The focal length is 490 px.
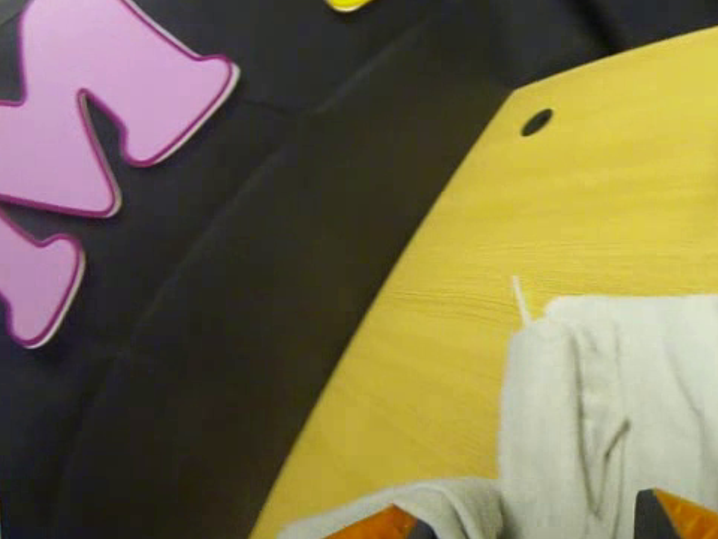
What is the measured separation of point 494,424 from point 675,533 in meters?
0.26

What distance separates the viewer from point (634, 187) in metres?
0.36

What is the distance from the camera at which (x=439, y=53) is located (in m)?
0.66

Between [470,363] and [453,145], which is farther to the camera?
[453,145]

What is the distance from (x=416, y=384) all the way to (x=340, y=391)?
0.15 m

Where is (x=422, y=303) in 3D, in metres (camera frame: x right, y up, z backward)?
(0.072, -0.043, -0.540)

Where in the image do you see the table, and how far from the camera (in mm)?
[717,187], 282 mm

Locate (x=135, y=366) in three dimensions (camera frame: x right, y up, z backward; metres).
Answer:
(-0.246, -0.106, -0.461)

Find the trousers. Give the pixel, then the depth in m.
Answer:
[687,439], 0.178 m

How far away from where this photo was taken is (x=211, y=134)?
49.4 centimetres

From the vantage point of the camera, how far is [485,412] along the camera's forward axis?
357 mm

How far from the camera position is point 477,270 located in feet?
1.61

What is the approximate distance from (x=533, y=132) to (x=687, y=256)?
1.237 feet

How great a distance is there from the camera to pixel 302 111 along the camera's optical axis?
55.4cm

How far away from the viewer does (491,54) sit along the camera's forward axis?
722 millimetres

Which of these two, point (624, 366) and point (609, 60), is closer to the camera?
point (624, 366)

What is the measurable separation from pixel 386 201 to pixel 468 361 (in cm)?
30.1

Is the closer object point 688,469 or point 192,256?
point 688,469

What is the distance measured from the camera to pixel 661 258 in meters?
0.29
